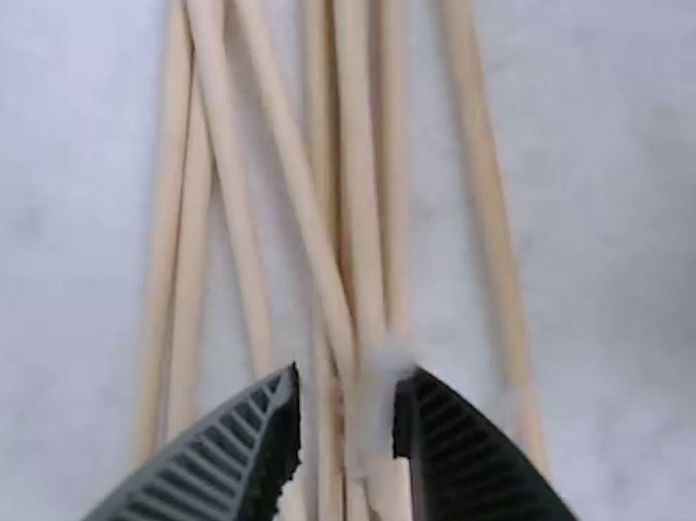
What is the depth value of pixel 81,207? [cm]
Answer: 14.3 cm
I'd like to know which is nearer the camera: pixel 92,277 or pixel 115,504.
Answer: Pixel 115,504
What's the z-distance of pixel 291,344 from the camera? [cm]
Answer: 14.4 cm
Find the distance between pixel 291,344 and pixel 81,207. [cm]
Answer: 5.7 cm
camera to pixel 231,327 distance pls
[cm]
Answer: 14.4 cm
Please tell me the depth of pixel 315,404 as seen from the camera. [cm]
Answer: 14.4 cm
